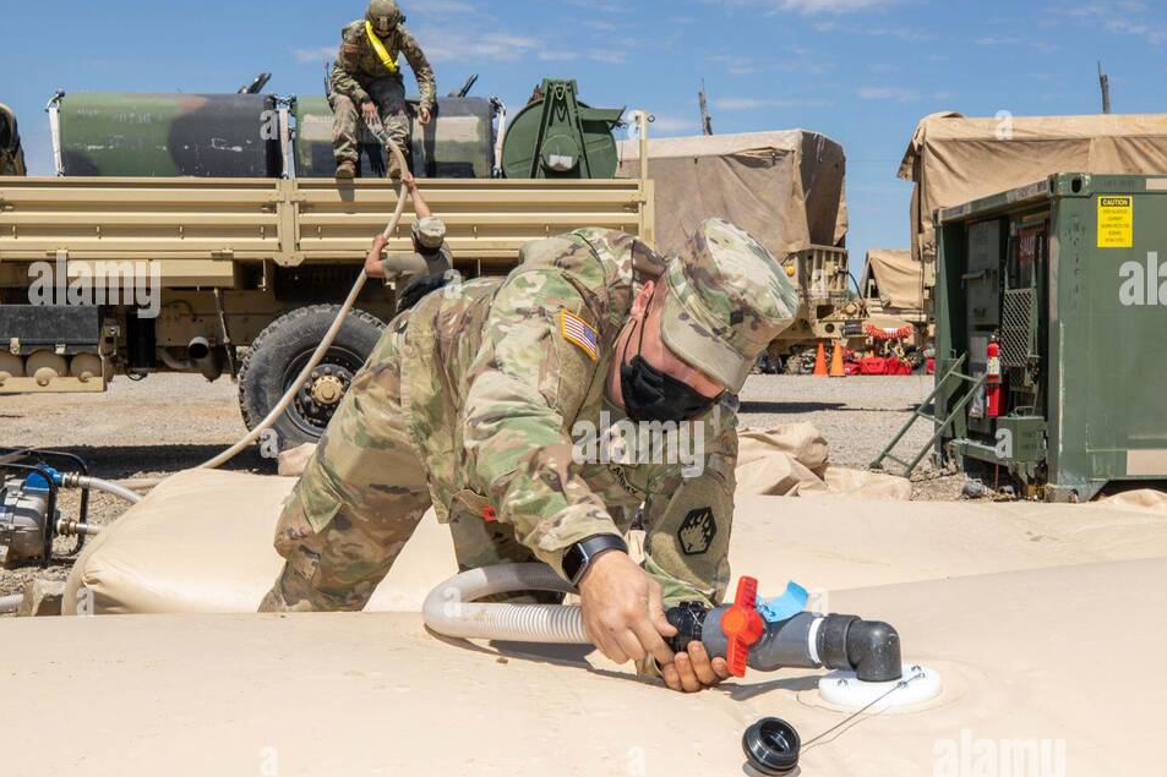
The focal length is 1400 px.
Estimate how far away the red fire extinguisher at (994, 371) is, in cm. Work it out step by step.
Edge pixels: (994, 335), (994, 418)
True span ≈ 37.0 cm
Apparent span = 418 − 335 = 83 px
Distance from the camera = focal length × true span ÷ apparent span = 1400 × 37.0 ÷ 83 = 624.1 cm
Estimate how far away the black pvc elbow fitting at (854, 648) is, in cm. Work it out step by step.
Edge pixels: (816, 648), (900, 648)
True span ≈ 9.5 cm
Apparent span = 900 − 816 = 84 px
Distance from the camera = focal length × true span ÷ apparent span = 1400 × 9.5 ÷ 84 = 158.3 cm
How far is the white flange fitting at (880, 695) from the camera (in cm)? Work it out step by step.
Edge pixels: (820, 696), (941, 684)
True span ≈ 13.8 cm
Apparent span = √((941 − 820)² + (696 − 684)²) = 122 px
Distance from the camera = focal length × true span ÷ apparent span = 1400 × 13.8 ÷ 122 = 158.4 cm
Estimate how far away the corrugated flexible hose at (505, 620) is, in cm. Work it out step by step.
Edge pixels: (422, 605), (578, 605)
True span ≈ 21.3 cm
Apparent span = 578 − 422 = 156 px
Distance from the camera = focal length × true span ÷ apparent span = 1400 × 21.3 ÷ 156 = 191.2 cm
